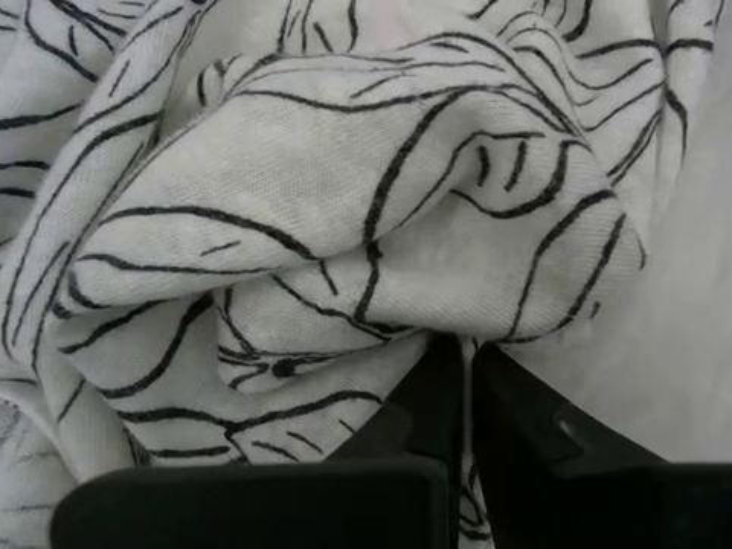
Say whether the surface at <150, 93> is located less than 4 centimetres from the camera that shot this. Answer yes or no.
no
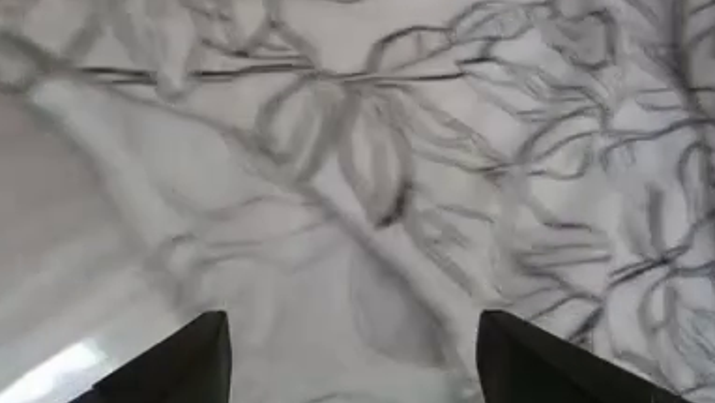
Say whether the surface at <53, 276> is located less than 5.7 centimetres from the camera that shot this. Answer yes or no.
no
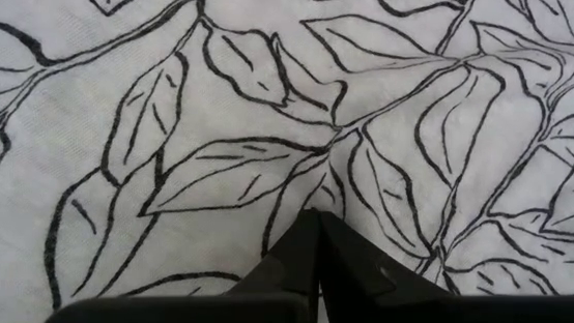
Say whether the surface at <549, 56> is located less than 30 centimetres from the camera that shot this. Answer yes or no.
yes
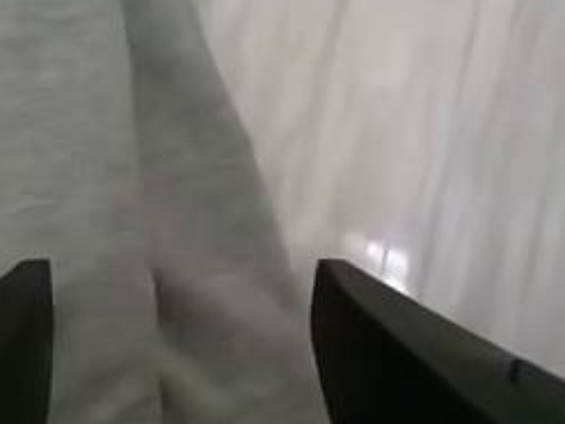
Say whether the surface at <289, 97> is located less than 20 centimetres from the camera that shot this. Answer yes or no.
yes
